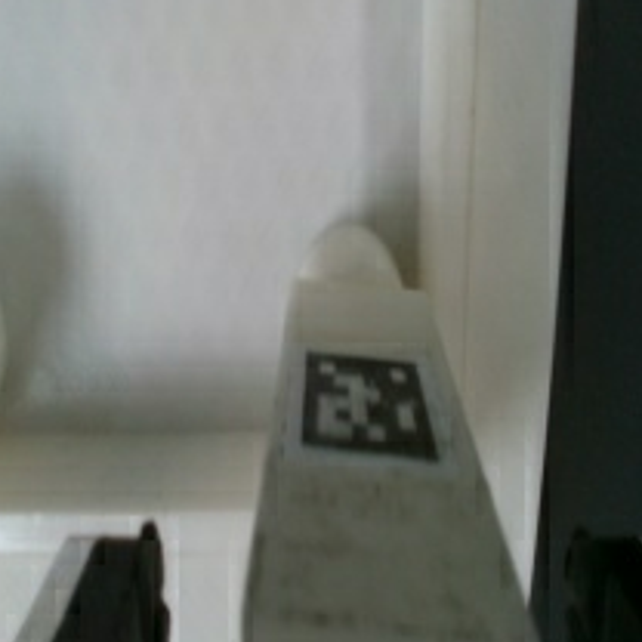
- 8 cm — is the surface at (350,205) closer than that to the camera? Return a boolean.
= False
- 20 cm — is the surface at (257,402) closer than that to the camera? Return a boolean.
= True
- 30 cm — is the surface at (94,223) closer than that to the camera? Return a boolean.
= True
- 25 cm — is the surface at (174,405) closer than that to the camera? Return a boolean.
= True
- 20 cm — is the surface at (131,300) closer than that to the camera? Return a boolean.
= True
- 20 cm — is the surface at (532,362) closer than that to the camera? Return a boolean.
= True
